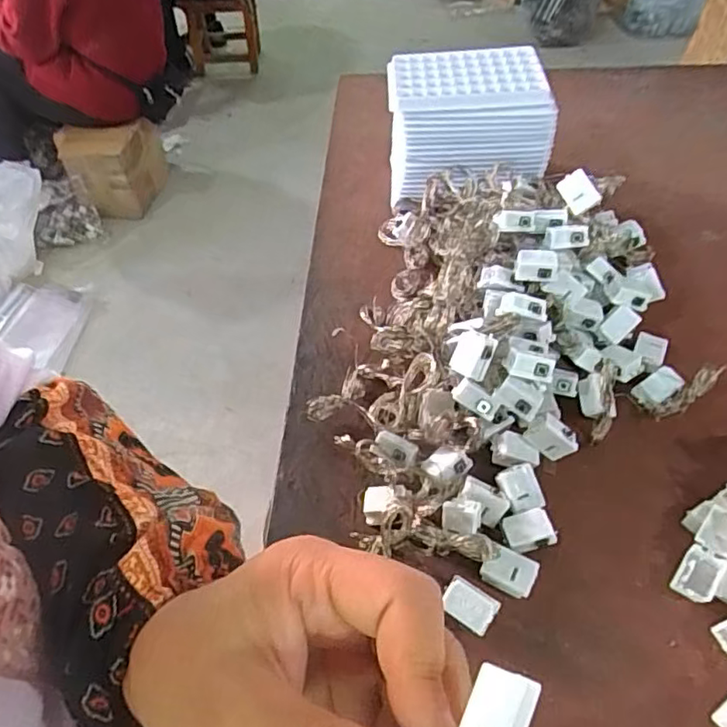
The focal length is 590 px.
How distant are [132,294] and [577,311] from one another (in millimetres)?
1429

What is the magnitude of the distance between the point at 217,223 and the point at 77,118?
1.514ft

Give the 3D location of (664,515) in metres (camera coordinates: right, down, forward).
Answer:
(0.176, 0.090, 0.354)

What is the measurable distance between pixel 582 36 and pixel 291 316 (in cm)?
189.2

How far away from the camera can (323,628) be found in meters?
0.18

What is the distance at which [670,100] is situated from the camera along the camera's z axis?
0.67 m

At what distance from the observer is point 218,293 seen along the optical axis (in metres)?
1.63

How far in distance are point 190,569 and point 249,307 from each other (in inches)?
55.37

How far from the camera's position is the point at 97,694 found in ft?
0.62

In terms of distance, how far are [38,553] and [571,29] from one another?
2.88 m

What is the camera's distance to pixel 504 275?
40.2 cm

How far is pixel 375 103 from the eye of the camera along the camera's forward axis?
0.69 metres

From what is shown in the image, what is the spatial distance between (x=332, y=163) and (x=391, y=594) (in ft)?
1.77

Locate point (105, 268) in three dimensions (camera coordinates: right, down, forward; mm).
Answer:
(-745, -273, 1677)

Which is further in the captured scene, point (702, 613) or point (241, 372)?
point (241, 372)

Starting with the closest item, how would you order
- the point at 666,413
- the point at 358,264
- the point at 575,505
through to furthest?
the point at 575,505, the point at 666,413, the point at 358,264

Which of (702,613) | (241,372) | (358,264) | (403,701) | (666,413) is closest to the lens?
(403,701)

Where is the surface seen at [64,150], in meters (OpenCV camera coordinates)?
(-0.846, -0.601, 1.656)

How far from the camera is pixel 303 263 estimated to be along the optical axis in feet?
5.38

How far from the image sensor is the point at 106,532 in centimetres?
23.1

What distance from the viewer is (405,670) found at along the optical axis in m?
0.15

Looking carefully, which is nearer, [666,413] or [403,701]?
[403,701]
